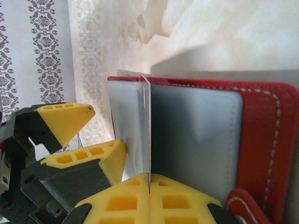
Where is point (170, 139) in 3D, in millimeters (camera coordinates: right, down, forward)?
(11, 13, 97)

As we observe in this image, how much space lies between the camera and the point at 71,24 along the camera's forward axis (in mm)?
500

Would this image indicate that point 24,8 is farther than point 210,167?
Yes

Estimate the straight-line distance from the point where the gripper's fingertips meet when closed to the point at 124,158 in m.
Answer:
0.070

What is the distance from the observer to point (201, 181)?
0.080 metres

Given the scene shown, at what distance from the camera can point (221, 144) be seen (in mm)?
67

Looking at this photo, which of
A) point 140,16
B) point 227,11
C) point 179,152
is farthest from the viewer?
point 140,16

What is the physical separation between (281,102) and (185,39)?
0.053 m

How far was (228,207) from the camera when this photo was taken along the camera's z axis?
0.065 metres

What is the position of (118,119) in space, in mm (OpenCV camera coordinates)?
(-29, 5, 172)

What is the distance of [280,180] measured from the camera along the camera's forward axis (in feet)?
0.171

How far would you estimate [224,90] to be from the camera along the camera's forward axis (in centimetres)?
6.4

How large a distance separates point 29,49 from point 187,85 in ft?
2.074

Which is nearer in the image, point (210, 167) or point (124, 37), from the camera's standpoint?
point (210, 167)

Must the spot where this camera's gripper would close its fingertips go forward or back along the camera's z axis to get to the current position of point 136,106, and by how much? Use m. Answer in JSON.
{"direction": "forward", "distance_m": 0.036}

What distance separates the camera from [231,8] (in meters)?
0.064

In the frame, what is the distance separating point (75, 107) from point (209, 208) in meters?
0.204

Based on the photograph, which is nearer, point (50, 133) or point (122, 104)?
point (122, 104)

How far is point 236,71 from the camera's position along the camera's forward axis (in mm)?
65

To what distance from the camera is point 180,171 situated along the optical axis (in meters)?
0.092

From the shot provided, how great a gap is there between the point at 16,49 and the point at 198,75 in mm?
641

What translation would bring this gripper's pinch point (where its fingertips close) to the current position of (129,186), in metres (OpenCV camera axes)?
(-0.009, -0.005, -0.017)

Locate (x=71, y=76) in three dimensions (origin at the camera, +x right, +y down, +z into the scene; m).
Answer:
(-0.262, -0.128, 0.619)

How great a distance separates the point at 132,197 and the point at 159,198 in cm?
1.1

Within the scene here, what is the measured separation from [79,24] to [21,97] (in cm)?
35.3

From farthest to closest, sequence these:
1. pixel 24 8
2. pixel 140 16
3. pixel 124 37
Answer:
pixel 24 8, pixel 124 37, pixel 140 16

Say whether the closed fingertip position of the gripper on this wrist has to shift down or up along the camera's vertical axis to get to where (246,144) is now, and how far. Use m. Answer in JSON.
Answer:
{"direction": "up", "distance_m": 0.025}
